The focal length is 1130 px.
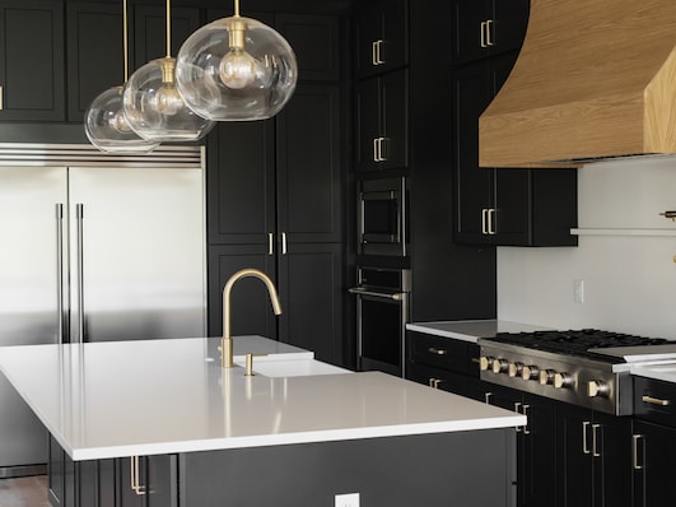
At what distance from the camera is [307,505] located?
2901 millimetres

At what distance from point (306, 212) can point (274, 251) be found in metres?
0.30

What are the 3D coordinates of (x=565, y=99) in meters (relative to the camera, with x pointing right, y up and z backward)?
(0.88, 0.59, -4.38)

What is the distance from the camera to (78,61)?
239 inches

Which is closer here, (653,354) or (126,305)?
(653,354)

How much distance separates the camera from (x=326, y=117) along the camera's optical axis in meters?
6.57

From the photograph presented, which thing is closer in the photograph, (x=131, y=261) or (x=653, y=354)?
(x=653, y=354)

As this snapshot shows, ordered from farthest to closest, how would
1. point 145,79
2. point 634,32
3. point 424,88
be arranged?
1. point 424,88
2. point 634,32
3. point 145,79

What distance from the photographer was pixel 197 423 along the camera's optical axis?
9.73ft

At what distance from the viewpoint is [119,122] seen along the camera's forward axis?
390 centimetres

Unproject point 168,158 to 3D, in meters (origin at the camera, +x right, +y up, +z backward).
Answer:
(-0.93, 0.52, -6.24)

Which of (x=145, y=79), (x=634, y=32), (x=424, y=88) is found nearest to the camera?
(x=145, y=79)

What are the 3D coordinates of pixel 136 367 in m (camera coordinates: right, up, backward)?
(-0.73, -0.42, -4.14)

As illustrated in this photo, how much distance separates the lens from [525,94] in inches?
186

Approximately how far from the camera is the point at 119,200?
6.13 meters

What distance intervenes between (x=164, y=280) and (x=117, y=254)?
30 cm

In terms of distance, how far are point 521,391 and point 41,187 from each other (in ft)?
9.13

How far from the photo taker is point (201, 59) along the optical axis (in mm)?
2625

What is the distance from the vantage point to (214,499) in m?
2.80

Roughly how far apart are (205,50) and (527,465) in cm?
287

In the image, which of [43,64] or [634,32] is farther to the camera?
[43,64]

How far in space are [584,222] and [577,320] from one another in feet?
1.59

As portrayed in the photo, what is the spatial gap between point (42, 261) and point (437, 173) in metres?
2.14
